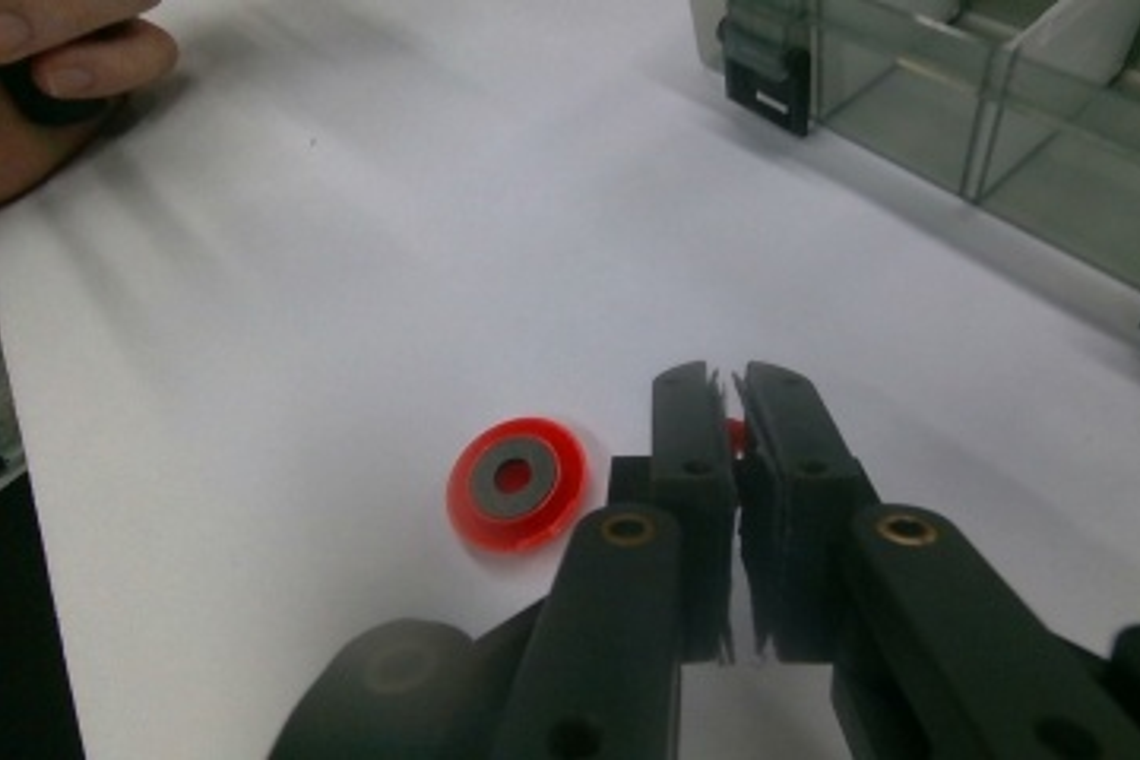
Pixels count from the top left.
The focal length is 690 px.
**Question:** Compared to 6.5 centimetres, is the red disc at pixel [517, 479] wider?
**Answer:** No

